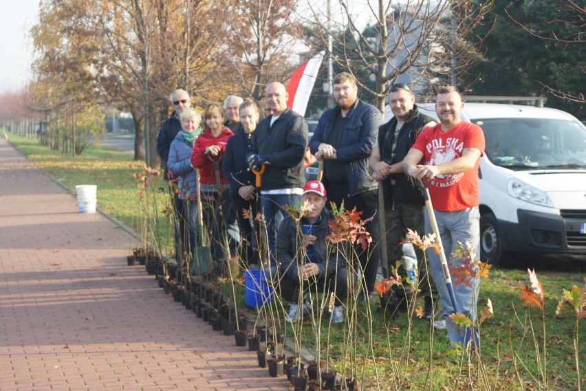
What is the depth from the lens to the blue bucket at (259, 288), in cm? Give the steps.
Edge pixels: (257, 269), (257, 308)
Real size across the view ≈ 36.1 cm
Size in pixels = 308 - 269 = 39 px
Focal length ≈ 800 px
Depth = focal length · real size / size in pixels = 800 · 36.1 / 39 = 740.5 cm
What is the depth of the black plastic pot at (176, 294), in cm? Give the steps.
Edge pixels: (175, 284), (176, 302)
Real size across the view ≈ 18.5 cm
Size in pixels = √((176 - 175)² + (302 - 284)²) = 18 px
Depth = focal length · real size / size in pixels = 800 · 18.5 / 18 = 822.2 cm
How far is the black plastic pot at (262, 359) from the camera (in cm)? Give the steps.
Edge pixels: (261, 350), (262, 368)
Real size across the view ≈ 13.1 cm
Size in pixels = √((262 - 261)² + (368 - 350)²) = 18 px
Depth = focal length · real size / size in pixels = 800 · 13.1 / 18 = 582.2 cm
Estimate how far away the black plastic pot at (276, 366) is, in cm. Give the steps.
Edge pixels: (275, 358), (275, 377)
Real size across the view ≈ 13.1 cm
Size in pixels = 377 - 358 = 19 px
Depth = focal length · real size / size in pixels = 800 · 13.1 / 19 = 551.6 cm
